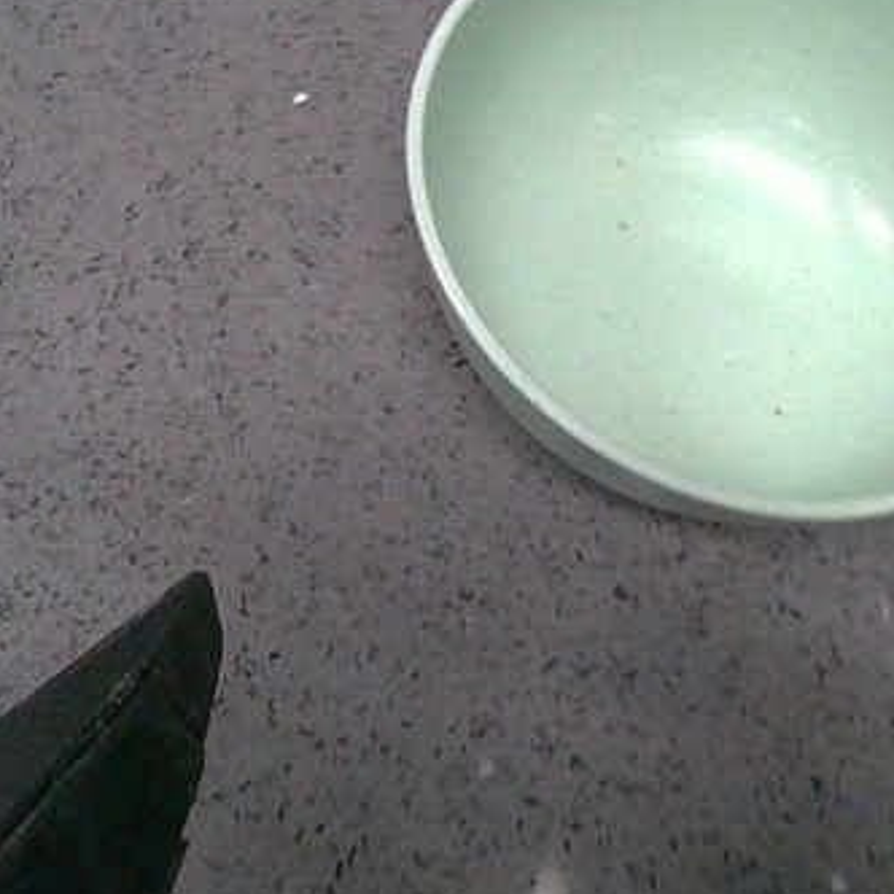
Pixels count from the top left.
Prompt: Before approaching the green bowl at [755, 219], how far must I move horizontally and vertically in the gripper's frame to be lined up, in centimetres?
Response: 4.0 centimetres right / 3.0 centimetres down.

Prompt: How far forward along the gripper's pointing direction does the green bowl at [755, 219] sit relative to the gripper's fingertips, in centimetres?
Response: 16.8 centimetres.

